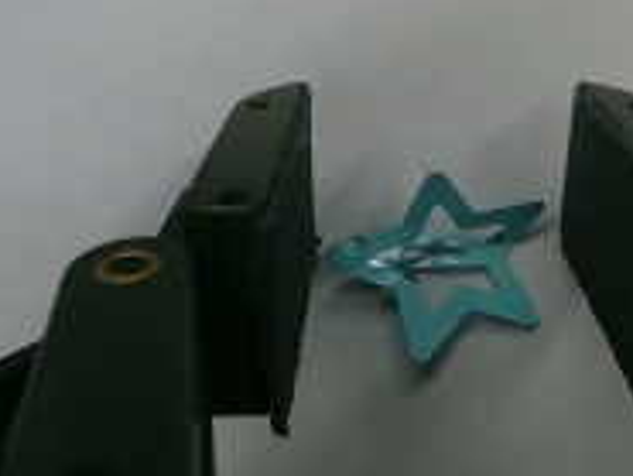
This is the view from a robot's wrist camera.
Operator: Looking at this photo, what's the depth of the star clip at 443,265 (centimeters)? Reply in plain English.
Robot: That's 10.9 centimetres.
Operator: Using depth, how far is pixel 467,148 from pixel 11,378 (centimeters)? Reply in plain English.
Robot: They're about 7.1 centimetres apart.
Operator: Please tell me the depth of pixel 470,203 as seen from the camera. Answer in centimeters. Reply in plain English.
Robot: Roughly 11.1 centimetres from the viewpoint.
